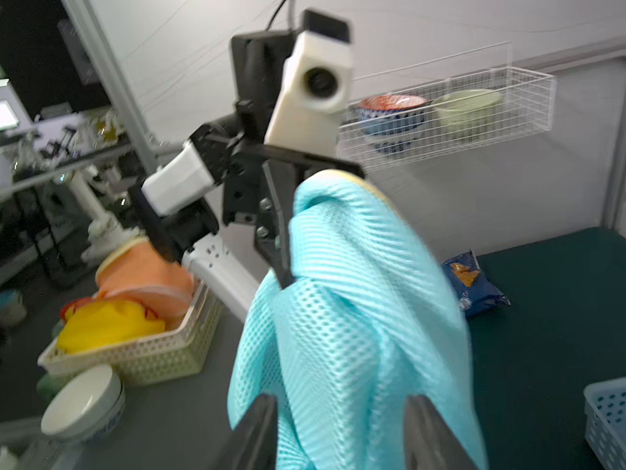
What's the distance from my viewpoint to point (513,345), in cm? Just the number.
52.2
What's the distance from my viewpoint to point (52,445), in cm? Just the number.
62.3
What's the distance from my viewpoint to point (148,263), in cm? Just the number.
67.8
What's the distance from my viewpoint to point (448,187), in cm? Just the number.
69.1
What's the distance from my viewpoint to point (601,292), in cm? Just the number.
55.4
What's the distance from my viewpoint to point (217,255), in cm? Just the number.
47.2
